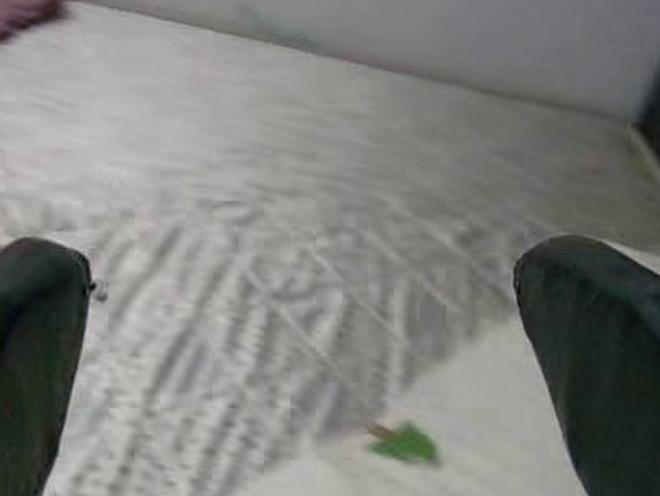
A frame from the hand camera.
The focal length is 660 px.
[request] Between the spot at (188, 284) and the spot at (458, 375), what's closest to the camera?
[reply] spot at (458, 375)
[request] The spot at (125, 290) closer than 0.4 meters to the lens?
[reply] no
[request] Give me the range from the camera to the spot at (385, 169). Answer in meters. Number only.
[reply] 0.999
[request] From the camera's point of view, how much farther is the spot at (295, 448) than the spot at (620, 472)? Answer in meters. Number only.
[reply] 0.476
